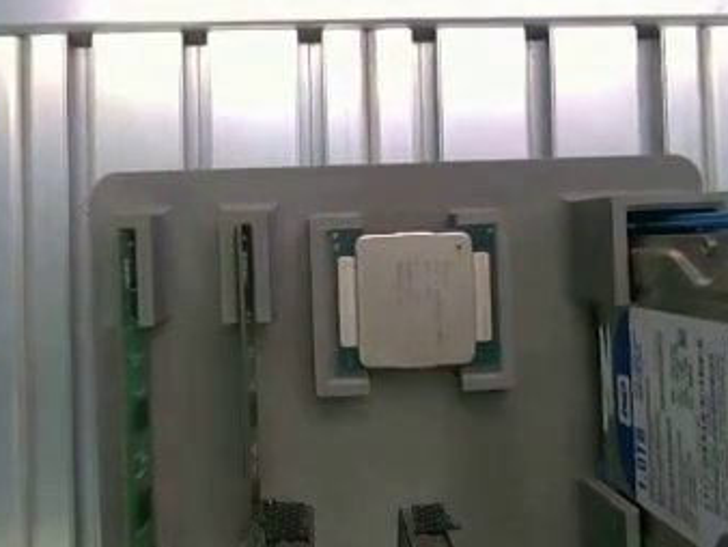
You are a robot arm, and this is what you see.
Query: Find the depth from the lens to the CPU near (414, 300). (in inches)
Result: About 11 in.
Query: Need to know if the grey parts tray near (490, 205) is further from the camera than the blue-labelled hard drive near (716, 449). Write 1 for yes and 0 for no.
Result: 1
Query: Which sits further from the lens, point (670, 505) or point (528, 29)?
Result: Point (528, 29).
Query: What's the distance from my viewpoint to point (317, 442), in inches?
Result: About 11 in.
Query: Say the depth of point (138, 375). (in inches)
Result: About 11 in.
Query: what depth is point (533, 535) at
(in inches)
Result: About 12 in.
